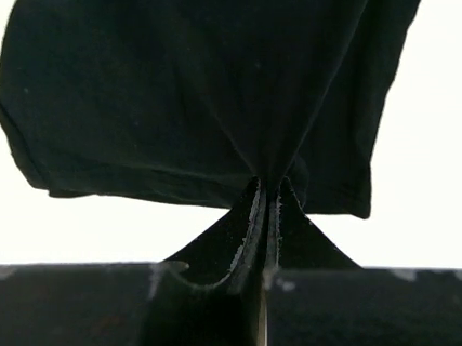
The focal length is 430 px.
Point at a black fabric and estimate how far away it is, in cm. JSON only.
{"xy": [210, 21], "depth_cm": 21.0}
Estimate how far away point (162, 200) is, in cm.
24.7
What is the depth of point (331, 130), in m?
0.248
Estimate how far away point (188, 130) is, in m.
0.219
